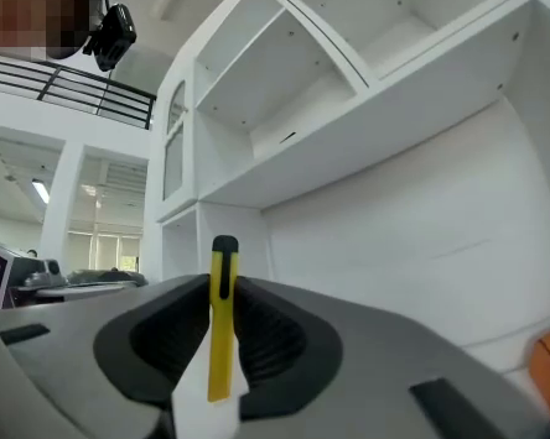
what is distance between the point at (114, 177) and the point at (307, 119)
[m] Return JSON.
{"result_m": 2.99}
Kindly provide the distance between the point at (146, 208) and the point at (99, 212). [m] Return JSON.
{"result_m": 3.30}
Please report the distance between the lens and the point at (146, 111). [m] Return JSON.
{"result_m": 1.91}
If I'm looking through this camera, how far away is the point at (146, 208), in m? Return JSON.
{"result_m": 1.54}
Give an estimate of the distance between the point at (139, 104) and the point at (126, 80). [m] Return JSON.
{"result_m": 1.56}
